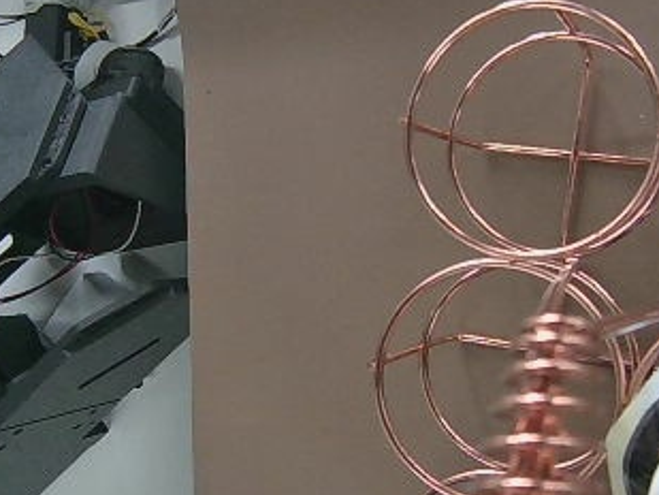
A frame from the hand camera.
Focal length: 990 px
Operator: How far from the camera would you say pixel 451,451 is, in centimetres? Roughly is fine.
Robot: ~46 centimetres.
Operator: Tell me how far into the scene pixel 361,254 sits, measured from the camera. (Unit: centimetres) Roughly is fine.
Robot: ~48 centimetres.
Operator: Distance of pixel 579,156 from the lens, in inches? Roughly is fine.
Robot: ~17 inches.
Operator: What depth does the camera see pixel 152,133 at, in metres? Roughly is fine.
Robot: ~0.53 metres.
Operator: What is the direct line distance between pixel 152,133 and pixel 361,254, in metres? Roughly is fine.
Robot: ~0.14 metres.
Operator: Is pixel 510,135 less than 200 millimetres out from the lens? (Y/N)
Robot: N.
